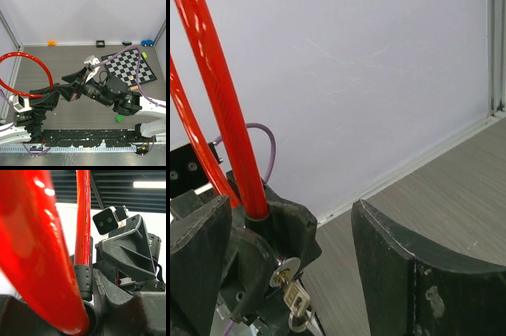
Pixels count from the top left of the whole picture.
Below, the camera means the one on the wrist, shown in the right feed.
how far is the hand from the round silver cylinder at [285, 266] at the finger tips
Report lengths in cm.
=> 5.3 centimetres
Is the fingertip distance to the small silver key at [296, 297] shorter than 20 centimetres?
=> yes
